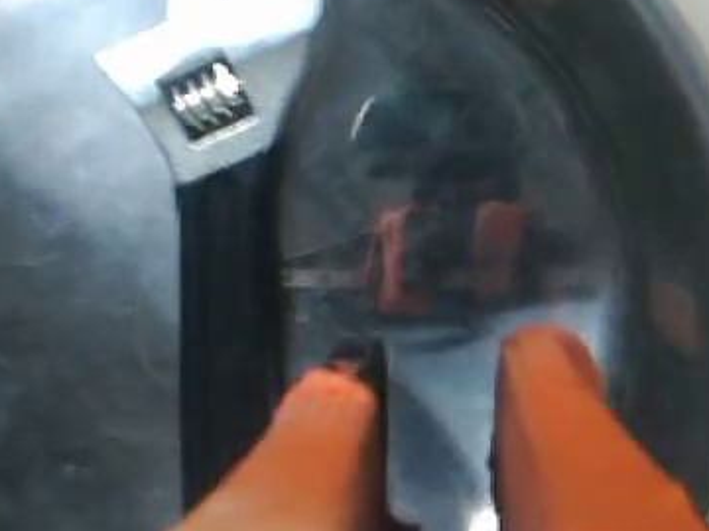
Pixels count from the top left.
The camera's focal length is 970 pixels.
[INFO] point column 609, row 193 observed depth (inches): 8.0
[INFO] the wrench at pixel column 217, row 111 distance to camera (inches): 8.2
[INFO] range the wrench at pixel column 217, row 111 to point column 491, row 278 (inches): 2.7
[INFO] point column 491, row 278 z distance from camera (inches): 8.3
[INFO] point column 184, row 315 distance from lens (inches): 8.6
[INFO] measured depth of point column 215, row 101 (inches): 8.2
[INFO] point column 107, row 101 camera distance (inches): 8.4
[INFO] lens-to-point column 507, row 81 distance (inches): 8.0
